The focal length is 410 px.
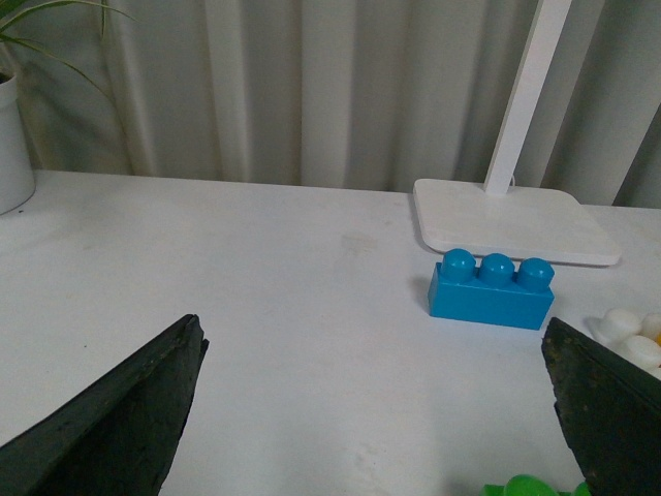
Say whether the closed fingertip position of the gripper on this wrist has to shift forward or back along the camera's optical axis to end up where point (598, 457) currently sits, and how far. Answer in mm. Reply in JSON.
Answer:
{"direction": "back", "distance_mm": 21}

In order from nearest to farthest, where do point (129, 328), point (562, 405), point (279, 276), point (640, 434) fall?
point (640, 434) < point (562, 405) < point (129, 328) < point (279, 276)

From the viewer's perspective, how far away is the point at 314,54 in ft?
1.780

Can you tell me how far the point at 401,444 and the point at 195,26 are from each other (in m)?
0.563

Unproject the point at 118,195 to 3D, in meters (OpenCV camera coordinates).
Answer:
(-0.271, -0.074, 0.524)

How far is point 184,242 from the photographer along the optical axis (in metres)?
0.445

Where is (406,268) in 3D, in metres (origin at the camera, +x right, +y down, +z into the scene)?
(0.079, 0.015, 0.429)

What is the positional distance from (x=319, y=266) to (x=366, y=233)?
0.088m

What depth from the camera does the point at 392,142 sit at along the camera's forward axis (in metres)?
0.631

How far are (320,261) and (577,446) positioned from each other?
35.0 centimetres

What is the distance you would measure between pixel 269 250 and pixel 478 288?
0.707ft

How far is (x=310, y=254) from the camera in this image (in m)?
0.439

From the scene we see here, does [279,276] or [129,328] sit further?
[279,276]

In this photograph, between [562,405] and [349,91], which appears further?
[349,91]

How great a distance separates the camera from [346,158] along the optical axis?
0.606 m

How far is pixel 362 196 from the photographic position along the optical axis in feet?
1.853

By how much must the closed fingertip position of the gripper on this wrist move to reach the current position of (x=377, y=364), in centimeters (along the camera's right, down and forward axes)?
(2.6, 6.7, 21.7)

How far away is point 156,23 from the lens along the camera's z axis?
21.04 inches

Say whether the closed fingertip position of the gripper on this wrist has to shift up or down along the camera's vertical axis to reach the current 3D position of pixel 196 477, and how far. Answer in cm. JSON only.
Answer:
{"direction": "down", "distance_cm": 11.3}

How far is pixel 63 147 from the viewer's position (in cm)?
63.6

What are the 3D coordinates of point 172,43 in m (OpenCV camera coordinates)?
(-0.214, -0.286, 0.557)

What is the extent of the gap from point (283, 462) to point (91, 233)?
1.121 feet

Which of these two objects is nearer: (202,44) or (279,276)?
(279,276)

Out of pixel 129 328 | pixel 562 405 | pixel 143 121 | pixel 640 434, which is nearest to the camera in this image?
pixel 640 434

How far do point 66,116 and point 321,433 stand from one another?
0.612 metres

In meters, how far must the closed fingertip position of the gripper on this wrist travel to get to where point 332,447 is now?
0.189

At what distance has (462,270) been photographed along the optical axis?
33.8 cm
